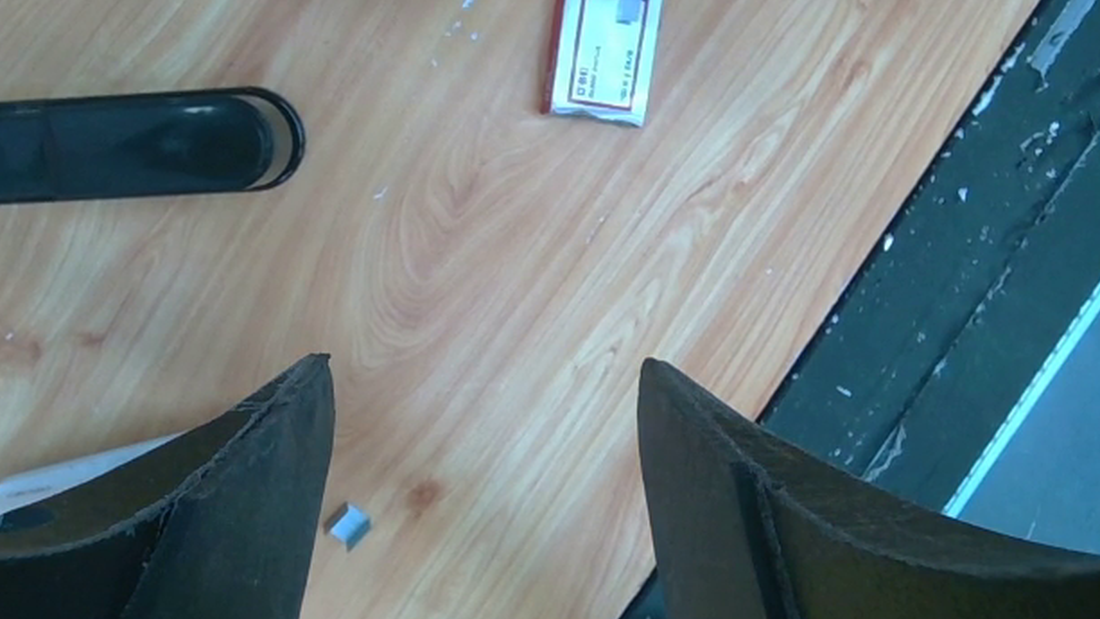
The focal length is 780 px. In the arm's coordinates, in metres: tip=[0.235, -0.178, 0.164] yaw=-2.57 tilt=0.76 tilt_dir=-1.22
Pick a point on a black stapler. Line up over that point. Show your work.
Black stapler: at (40, 149)
Where the gripper would land: (402, 265)
Offset right in the picture ~ -0.108 m
Offset up in the picture ~ 0.042 m
Picture right, in the arm's axes = (cos(yaw), sin(yaw)) = (cos(-2.57), sin(-2.57)) = (-0.841, -0.541)
Picture up, in the arm's axes = (-sin(yaw), cos(yaw)) = (0.541, -0.841)
Move = offset right * picture right + offset up * picture up = -0.108 * (-0.841, -0.541) + 0.042 * (0.541, -0.841) = (0.114, 0.023) m
Target = tip + move = (0.235, -0.178) + (0.114, 0.023) = (0.349, -0.155) m
Length of the move = sqrt(0.114**2 + 0.023**2) = 0.116 m
Lined up already (within 0.02 m)? 0.116 >= 0.02, so no
